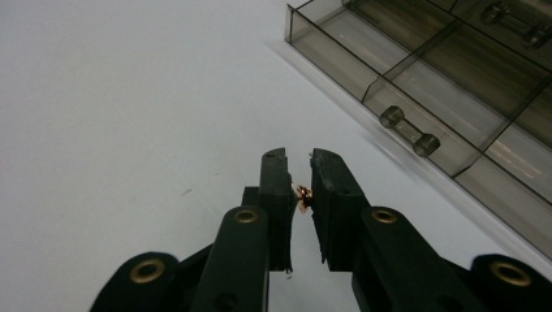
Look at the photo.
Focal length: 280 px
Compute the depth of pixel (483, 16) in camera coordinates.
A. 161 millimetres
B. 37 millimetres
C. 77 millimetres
A
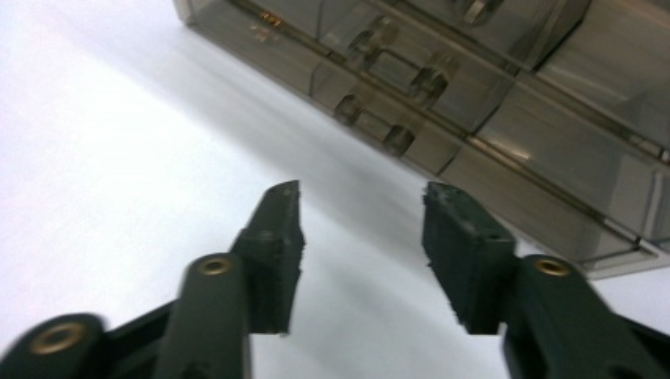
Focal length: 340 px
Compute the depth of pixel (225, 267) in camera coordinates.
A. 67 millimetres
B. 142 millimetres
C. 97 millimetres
A
